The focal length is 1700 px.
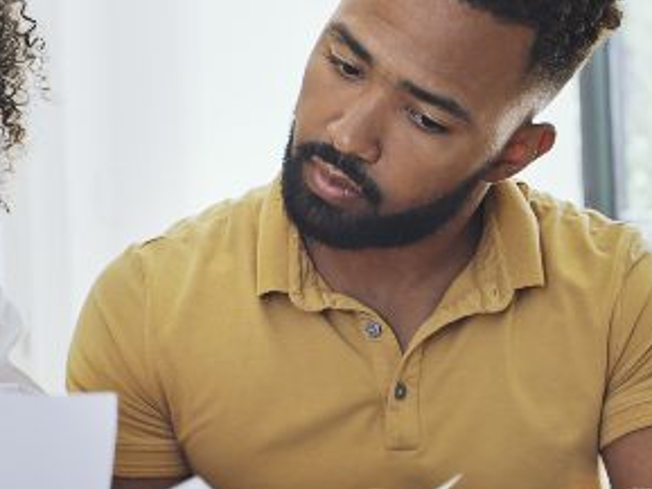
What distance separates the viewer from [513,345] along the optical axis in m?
1.60

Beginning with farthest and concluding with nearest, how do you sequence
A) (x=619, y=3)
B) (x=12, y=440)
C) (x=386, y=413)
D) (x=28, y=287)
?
(x=28, y=287)
(x=619, y=3)
(x=386, y=413)
(x=12, y=440)

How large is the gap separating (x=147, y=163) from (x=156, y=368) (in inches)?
116

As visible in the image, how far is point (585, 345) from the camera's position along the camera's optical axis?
1603 millimetres

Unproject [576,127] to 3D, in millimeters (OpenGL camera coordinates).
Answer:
(641, 300, -4439)

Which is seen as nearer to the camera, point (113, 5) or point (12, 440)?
point (12, 440)

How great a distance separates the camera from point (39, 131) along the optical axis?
4330mm

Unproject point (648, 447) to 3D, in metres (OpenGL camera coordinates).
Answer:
(0.29, -0.18, -1.56)

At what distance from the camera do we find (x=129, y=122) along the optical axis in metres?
4.51

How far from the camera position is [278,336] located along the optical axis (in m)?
1.60

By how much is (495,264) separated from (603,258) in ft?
0.35

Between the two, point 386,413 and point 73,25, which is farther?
point 73,25

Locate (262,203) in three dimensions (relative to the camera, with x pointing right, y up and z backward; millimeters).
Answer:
(-64, 41, -1720)

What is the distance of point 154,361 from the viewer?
1603mm

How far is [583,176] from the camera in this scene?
4444 mm

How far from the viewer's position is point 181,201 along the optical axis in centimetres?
455

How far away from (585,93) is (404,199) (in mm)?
2902

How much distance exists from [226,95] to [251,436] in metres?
3.09

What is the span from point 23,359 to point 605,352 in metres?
2.99

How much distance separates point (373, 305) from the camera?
64.1 inches

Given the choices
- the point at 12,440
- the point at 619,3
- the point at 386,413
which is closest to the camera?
the point at 12,440

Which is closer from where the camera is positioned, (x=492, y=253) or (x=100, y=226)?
(x=492, y=253)

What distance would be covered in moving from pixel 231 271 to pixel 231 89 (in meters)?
3.01
